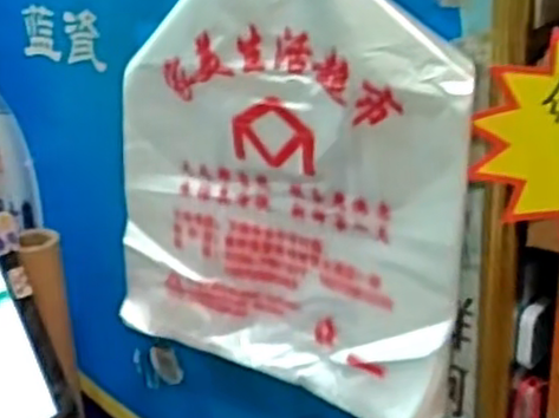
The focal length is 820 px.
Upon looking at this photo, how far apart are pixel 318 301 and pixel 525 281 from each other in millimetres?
154

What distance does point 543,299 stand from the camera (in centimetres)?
62.4

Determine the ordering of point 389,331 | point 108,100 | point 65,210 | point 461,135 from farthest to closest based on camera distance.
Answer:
point 65,210 → point 108,100 → point 389,331 → point 461,135

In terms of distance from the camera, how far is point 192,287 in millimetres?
701

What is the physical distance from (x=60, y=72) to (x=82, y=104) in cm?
4.1

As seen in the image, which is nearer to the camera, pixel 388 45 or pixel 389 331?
pixel 388 45

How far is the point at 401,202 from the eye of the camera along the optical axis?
1.883 feet

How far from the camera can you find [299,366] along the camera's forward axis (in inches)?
25.78

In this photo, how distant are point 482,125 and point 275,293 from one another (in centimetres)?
21.8

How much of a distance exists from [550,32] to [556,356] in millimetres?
244

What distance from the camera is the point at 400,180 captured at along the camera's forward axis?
1.866ft

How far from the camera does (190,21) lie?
0.625 metres

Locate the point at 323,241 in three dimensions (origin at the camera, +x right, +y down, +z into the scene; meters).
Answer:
(0.033, 0.024, 0.626)

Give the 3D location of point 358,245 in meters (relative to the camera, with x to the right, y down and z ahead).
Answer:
(0.058, 0.026, 0.607)

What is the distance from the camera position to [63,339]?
752 mm

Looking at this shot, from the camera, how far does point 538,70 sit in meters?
0.521

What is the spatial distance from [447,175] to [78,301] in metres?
0.490

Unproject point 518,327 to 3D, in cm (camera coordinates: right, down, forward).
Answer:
(17.6, 8.7, 62.1)

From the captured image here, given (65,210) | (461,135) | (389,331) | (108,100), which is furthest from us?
(65,210)

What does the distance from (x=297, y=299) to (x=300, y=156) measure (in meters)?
0.122

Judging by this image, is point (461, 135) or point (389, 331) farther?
point (389, 331)

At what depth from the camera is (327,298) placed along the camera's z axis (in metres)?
0.635

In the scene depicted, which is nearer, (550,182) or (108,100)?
(550,182)
